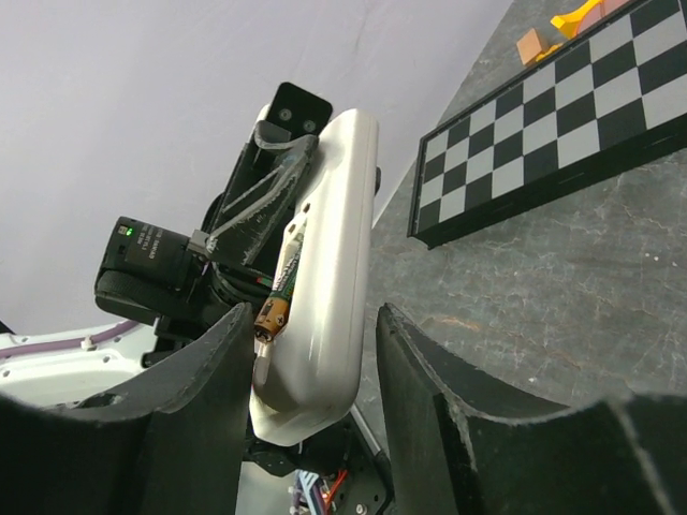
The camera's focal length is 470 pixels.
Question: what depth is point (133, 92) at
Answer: roughly 610 millimetres

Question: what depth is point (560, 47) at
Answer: roughly 482 millimetres

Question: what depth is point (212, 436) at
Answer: roughly 88 millimetres

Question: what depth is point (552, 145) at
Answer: roughly 435 millimetres

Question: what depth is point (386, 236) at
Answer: roughly 669 millimetres

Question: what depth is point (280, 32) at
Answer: roughly 648 millimetres

